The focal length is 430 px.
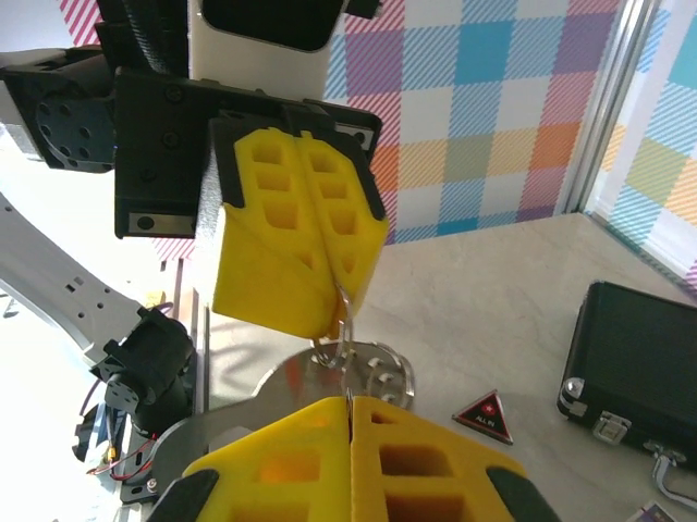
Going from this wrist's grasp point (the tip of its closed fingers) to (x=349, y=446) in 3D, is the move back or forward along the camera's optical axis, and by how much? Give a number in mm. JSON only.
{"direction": "back", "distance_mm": 23}

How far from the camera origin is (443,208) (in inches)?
32.56

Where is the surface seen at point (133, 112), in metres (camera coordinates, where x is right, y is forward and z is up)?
(-0.066, 0.134, 0.048)

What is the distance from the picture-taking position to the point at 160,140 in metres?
0.142

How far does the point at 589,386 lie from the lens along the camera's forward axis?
446mm

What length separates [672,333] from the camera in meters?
0.497

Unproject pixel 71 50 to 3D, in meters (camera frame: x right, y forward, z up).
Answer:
(-0.165, 0.258, 0.129)

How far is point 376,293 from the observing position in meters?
0.673

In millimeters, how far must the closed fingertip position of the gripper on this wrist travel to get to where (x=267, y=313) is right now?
37

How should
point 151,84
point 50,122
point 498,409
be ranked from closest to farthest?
1. point 151,84
2. point 50,122
3. point 498,409

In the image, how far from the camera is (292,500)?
0.192 feet

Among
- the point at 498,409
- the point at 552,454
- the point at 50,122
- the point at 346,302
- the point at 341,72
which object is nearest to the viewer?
the point at 346,302

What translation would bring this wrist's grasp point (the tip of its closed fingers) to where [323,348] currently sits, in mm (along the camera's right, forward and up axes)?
(-7, 20, 12)

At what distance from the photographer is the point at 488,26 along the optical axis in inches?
25.06

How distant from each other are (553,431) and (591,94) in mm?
595

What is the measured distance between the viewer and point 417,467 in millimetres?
73

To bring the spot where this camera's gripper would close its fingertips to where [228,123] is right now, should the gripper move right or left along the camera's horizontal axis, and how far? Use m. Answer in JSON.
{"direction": "left", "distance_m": 0.036}

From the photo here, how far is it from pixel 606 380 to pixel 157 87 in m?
0.497

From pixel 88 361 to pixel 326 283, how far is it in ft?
1.301

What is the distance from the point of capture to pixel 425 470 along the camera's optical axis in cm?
7.2

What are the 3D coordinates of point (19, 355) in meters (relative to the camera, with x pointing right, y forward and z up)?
(-0.459, 0.600, -0.131)

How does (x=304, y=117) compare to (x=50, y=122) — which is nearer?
(x=304, y=117)

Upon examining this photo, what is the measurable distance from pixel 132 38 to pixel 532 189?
80.5cm

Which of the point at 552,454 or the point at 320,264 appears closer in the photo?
the point at 320,264

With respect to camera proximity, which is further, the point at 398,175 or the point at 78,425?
the point at 398,175

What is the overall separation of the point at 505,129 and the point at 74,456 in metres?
0.796

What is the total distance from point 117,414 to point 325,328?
0.518 metres
